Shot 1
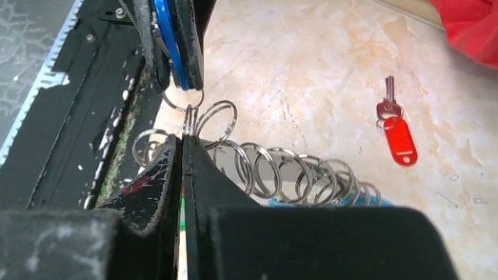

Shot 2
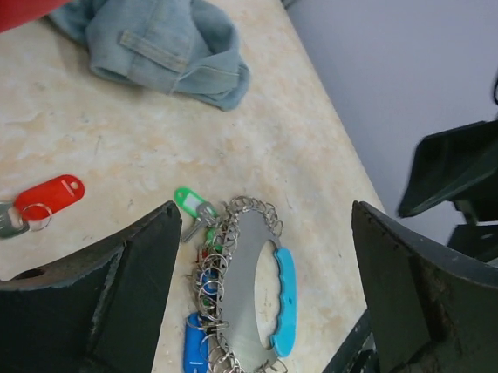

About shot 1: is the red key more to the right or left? right
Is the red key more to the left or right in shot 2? left
